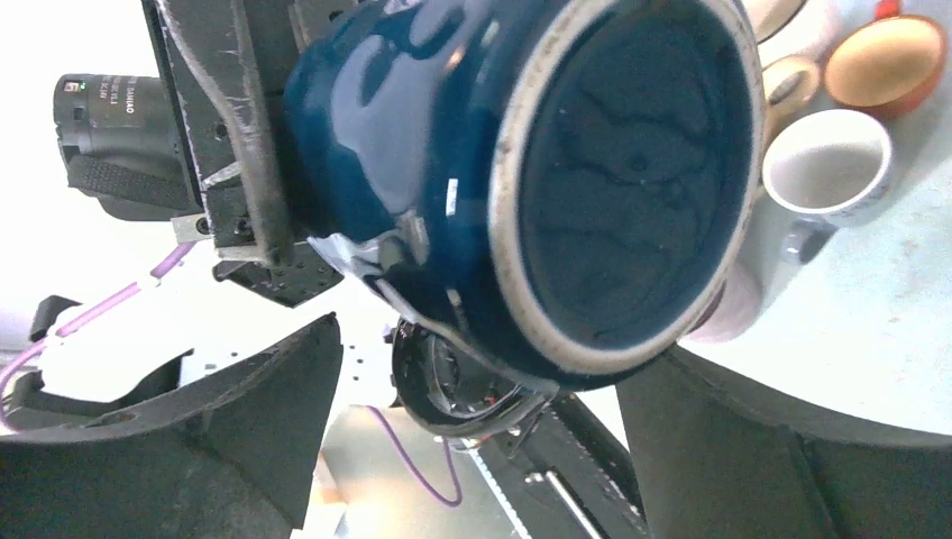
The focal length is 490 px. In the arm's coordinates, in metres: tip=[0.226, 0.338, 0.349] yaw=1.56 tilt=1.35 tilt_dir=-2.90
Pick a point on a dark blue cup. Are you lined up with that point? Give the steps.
Dark blue cup: pixel (527, 131)
Spot straight below the gripper: (805, 392)
Gap right in the picture ≈ 0.077 m (as if seen from straight overhead; perspective puts the point's pixel left of the landing spot)
Gap up in the picture ≈ 0.001 m
Picture right, in the arm's axes = (cos(yaw), sin(yaw)) = (cos(1.56), sin(1.56)) = (0.011, 1.000)
Picture up, in the arm's axes = (-sin(yaw), cos(yaw)) = (-1.000, 0.011)
Move = gap right × picture right + gap up × picture up = 0.077 × (0.011, 1.000) + 0.001 × (-1.000, 0.011) = (0.000, 0.077) m
Target = tip + move = (0.226, 0.338) + (0.000, 0.077) = (0.226, 0.415) m
Distance to move = √(0.000² + 0.077²) = 0.077 m
Lined up (within 0.02 m)? 0.077 ≥ 0.02, so no
